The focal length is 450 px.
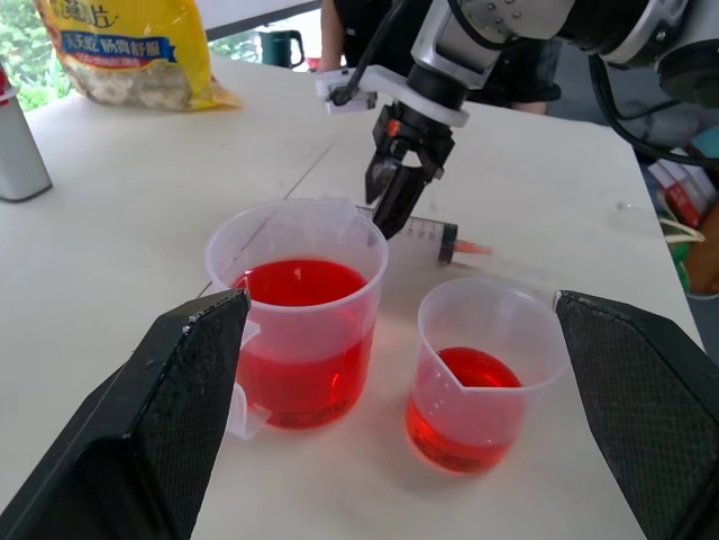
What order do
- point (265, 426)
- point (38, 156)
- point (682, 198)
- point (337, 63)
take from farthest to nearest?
point (682, 198), point (337, 63), point (38, 156), point (265, 426)

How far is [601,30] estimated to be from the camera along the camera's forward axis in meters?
0.246

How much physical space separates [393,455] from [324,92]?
0.249m

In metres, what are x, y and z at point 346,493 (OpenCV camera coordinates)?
(-0.006, 0.119, 0.238)

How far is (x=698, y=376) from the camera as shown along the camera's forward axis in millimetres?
62

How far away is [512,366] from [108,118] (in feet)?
1.820

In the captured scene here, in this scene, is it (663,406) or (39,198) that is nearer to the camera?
(663,406)

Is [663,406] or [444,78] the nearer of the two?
[663,406]

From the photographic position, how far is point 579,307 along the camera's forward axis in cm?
9.0

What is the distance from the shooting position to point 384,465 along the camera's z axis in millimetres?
251

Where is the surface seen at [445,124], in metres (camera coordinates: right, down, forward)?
(0.060, -0.104, 0.308)

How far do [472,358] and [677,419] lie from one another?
0.207 m

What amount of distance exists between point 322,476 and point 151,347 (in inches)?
7.94

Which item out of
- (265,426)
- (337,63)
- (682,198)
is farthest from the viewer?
(682,198)

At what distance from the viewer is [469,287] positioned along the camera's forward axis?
24.7 centimetres

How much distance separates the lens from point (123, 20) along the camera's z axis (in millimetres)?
480

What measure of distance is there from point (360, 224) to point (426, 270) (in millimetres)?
135

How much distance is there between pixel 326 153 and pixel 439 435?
0.378 m

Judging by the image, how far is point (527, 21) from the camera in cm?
25.3

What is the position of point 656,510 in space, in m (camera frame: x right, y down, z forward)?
(0.046, 0.036, 0.067)

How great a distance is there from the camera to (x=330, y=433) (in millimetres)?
262

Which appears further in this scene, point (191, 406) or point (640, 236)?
point (640, 236)

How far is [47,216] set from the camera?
1.299 feet
